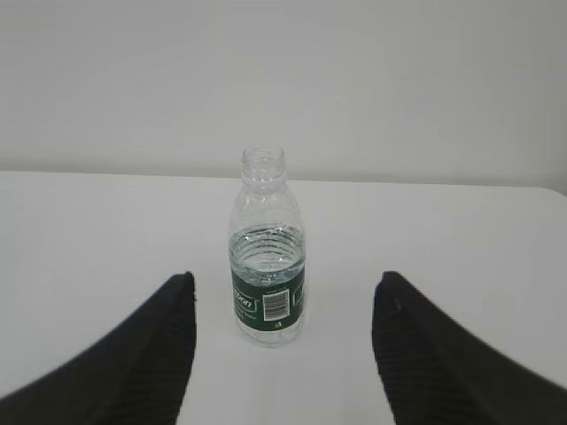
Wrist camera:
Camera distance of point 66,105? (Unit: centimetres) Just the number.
57.6
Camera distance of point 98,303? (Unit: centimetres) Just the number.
42.1
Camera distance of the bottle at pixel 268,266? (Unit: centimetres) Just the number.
32.4
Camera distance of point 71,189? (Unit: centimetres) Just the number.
58.2
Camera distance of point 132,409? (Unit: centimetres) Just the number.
7.4
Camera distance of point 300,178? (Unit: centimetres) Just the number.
62.1
